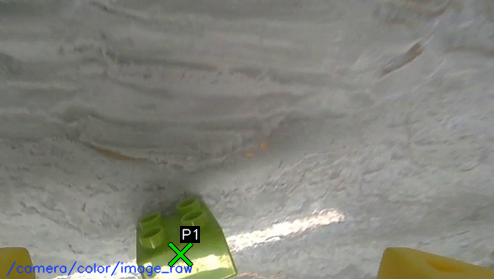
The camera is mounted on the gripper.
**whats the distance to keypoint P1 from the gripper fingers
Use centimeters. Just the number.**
3.5

